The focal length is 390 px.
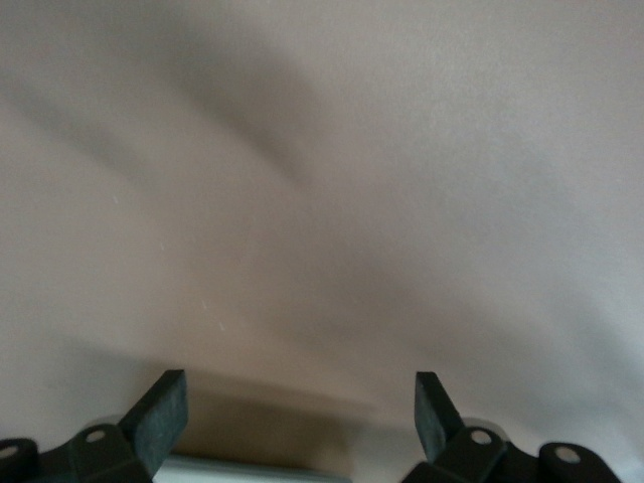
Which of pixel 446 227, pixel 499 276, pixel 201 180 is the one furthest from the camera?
pixel 499 276

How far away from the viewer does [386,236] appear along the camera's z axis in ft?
0.886

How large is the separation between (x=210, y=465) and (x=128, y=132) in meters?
0.372

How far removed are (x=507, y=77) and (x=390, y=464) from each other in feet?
1.416

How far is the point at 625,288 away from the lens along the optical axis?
303 mm

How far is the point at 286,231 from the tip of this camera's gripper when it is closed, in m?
0.125

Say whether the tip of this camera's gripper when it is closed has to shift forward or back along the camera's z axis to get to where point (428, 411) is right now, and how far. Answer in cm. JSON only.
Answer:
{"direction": "back", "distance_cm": 3.2}

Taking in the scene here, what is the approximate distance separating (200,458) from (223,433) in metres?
0.060

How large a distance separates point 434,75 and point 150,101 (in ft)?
0.511

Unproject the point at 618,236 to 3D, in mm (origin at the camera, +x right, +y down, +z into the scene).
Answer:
(208, -6, 274)

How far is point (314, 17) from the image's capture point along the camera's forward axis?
192mm

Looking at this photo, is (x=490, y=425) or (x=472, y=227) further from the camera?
(x=490, y=425)

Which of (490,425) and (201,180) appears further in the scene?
(490,425)

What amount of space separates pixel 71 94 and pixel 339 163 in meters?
0.152

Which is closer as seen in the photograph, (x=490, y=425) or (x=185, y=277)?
(x=185, y=277)

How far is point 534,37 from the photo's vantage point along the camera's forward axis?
0.200 meters

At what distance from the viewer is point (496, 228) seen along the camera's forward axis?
0.269 meters

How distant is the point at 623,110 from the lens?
8.77 inches

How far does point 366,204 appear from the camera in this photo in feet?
0.836

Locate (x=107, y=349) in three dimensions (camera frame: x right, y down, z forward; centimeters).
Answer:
(-18.5, 8.8, 32.9)

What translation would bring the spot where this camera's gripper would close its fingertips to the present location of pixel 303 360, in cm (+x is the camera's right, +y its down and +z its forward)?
(-0.9, 3.9, 18.1)

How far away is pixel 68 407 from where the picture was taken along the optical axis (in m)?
0.374

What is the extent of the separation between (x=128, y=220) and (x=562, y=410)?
44.6 centimetres

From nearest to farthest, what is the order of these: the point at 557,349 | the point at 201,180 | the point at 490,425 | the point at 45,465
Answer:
the point at 45,465, the point at 201,180, the point at 557,349, the point at 490,425

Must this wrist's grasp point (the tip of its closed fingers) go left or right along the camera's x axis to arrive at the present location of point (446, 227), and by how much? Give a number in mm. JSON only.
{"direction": "right", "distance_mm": 93}

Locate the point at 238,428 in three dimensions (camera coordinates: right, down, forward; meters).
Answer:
(-0.090, 0.190, 0.404)

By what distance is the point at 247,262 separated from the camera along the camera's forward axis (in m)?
0.279
